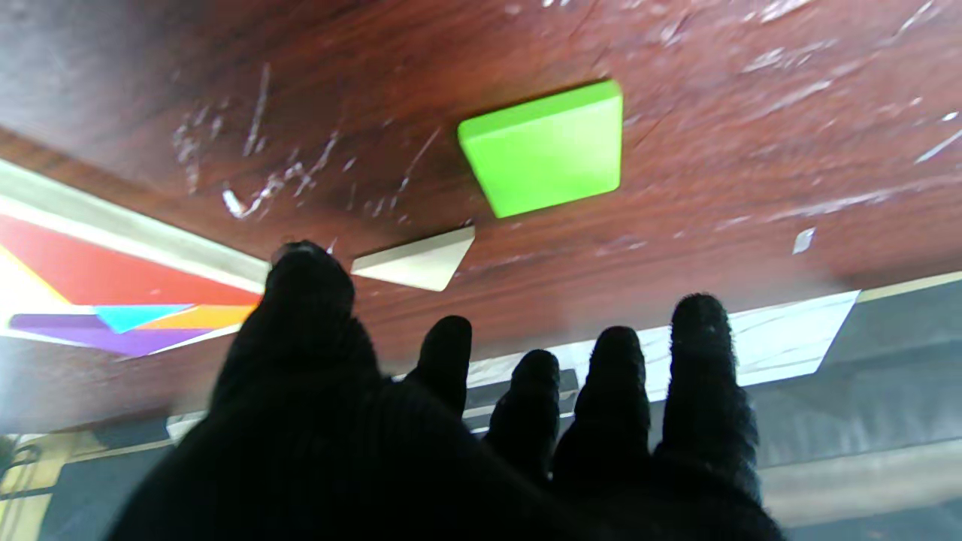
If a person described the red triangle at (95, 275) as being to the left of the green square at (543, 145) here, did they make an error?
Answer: No.
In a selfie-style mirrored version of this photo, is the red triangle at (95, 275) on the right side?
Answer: Yes.
